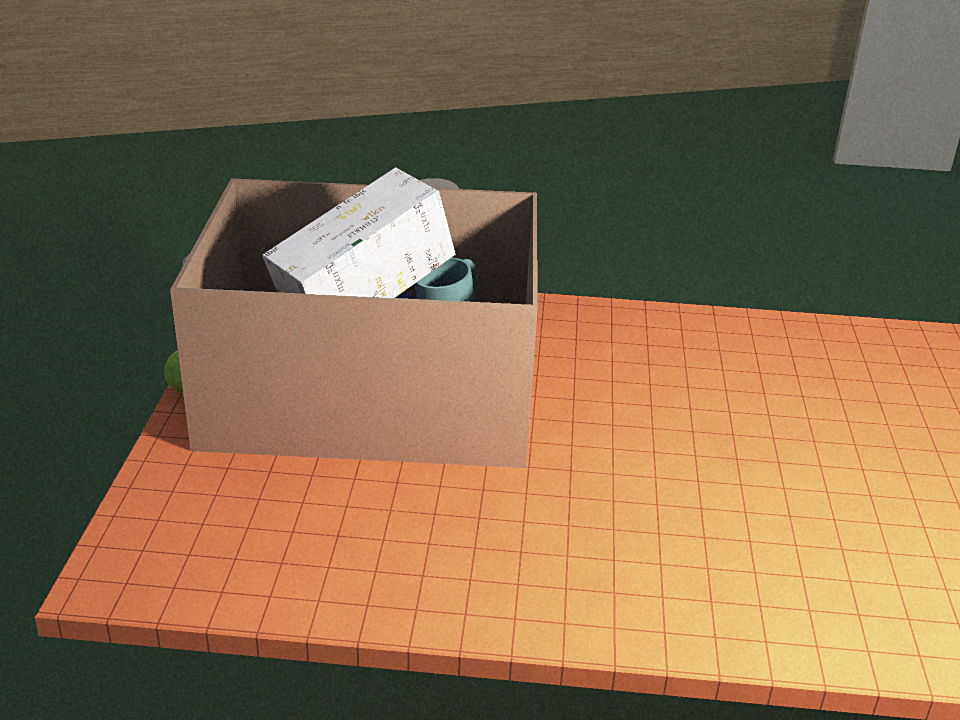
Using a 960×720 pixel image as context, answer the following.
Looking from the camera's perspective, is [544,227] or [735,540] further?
[544,227]

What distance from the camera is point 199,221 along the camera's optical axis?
11.554 ft

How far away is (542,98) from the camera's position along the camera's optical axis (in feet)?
14.751

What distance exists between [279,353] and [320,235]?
14.2cm

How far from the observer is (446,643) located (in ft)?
3.697

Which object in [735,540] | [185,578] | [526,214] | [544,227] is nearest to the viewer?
[185,578]

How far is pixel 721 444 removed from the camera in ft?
4.657

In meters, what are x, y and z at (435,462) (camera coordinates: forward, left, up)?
(1.367, 0.053, -0.122)

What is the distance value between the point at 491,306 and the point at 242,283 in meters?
0.476

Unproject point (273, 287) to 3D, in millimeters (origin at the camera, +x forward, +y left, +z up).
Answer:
(1586, 284, 100)

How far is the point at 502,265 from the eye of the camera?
1.554 m

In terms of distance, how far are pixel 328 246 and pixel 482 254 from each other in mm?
307

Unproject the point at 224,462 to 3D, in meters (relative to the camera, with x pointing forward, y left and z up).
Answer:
(1.356, 0.301, -0.121)

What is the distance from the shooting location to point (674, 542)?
4.145 feet

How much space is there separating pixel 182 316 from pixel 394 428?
10.69 inches

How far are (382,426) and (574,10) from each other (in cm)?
334.3

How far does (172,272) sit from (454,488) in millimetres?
2126

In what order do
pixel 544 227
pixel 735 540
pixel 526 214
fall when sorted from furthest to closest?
pixel 544 227
pixel 526 214
pixel 735 540

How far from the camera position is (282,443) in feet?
4.463

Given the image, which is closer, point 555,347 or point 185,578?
point 185,578

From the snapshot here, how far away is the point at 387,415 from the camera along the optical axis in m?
1.333

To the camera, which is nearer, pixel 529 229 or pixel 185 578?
pixel 185 578

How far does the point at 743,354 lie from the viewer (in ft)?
5.246
